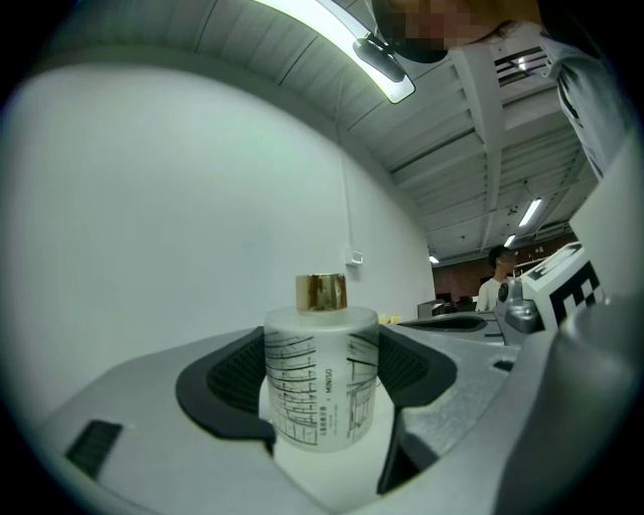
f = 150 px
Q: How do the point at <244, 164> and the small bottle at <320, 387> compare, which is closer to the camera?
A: The small bottle at <320, 387>
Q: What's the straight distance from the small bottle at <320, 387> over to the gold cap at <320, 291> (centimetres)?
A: 4.8 centimetres
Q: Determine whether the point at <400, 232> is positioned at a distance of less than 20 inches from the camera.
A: No
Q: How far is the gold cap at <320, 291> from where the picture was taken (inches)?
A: 3.0 inches
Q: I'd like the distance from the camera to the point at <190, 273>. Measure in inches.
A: 12.9 inches
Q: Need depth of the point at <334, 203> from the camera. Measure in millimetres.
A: 768 millimetres
